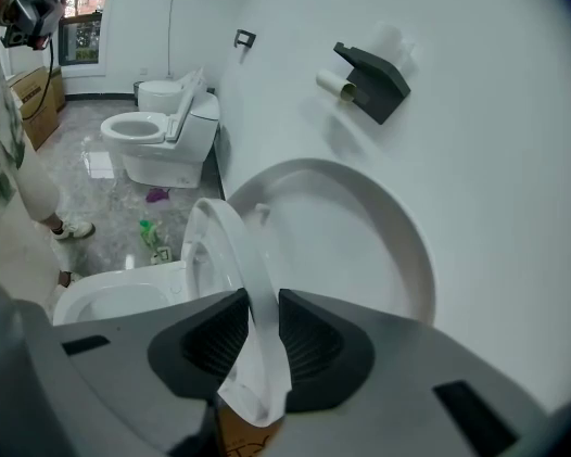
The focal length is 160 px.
Say the depth of the white oval lid located at [376, 250]. Use cm. Return JSON.

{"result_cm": 17.7}

Is pixel [265, 62] more in the foreground than the black paper holder located at [371, 81]? Return JSON.

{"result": false}

what depth is pixel [238, 111] at
Use cm. Return JSON.

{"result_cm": 91.7}

farther from camera: pixel [187, 172] or pixel [278, 108]? Return JSON.

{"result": "pixel [187, 172]"}

how far away is pixel [302, 223] from the camera in this shot
Use cm. Return JSON.

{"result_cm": 24.6}

At what distance from the camera does pixel [187, 136] appear (cm)? Return JSON.

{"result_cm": 74.5}

Pixel [157, 100] closer than 200 cm to the lens? Return JSON.

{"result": true}

